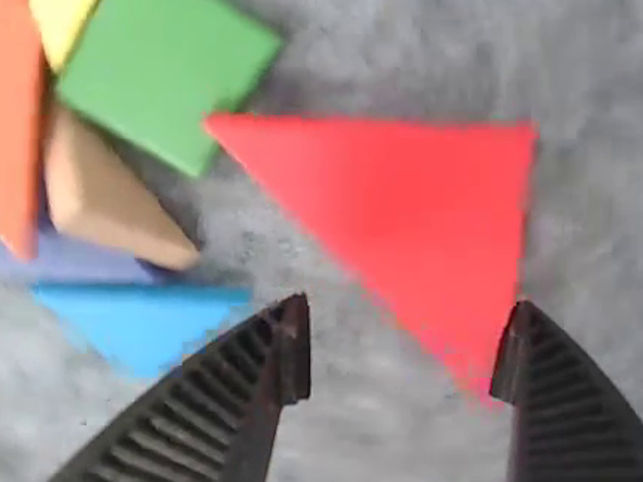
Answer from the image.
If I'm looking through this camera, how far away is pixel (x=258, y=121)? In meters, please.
I'd estimate 0.142 m.
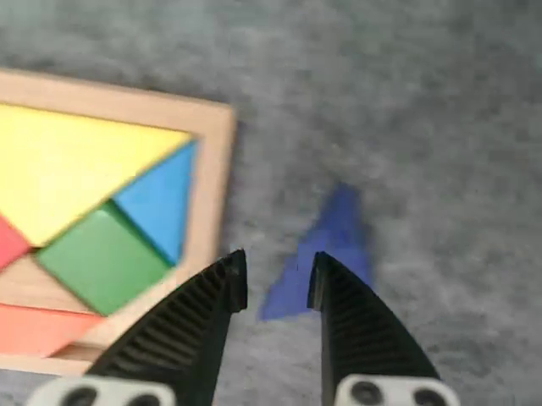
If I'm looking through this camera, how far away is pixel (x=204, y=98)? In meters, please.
I'd estimate 0.129 m.
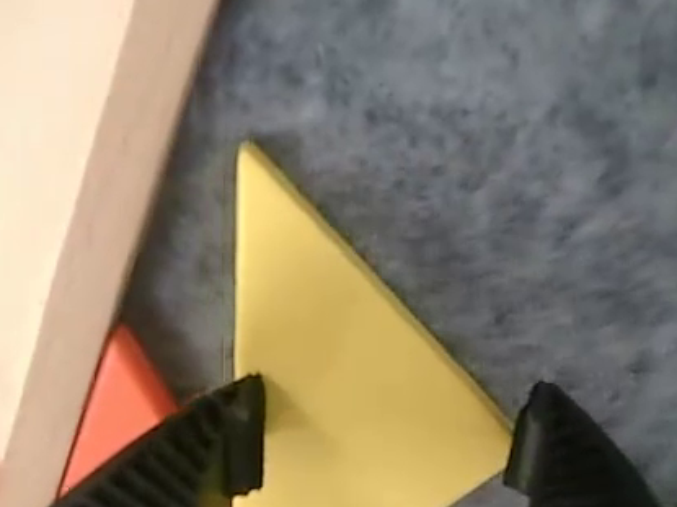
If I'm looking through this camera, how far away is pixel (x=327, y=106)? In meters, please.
I'd estimate 0.109 m.
